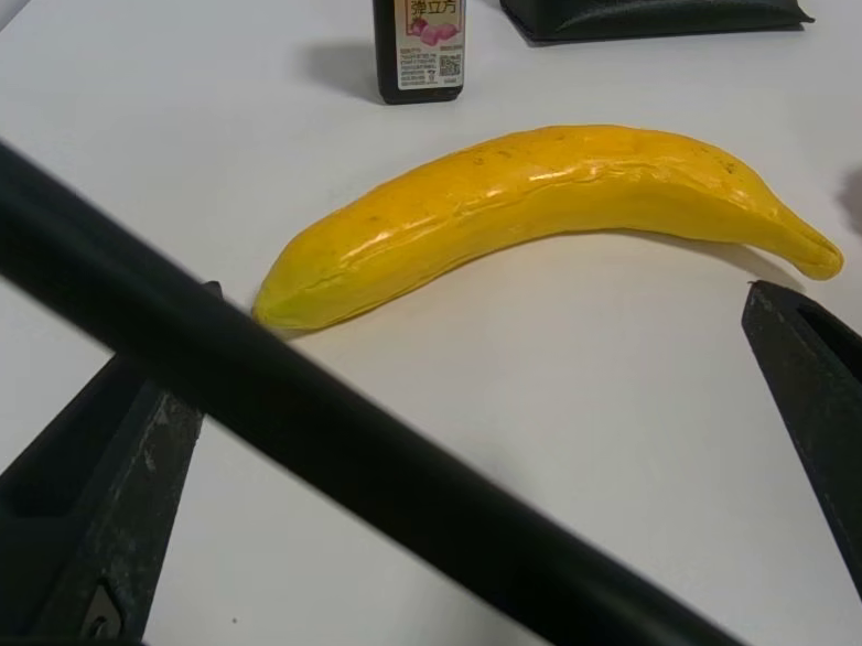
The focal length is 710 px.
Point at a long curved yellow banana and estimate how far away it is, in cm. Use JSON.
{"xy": [568, 179], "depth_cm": 25.0}
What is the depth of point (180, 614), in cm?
17.4
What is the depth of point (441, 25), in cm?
32.1
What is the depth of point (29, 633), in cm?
6.1
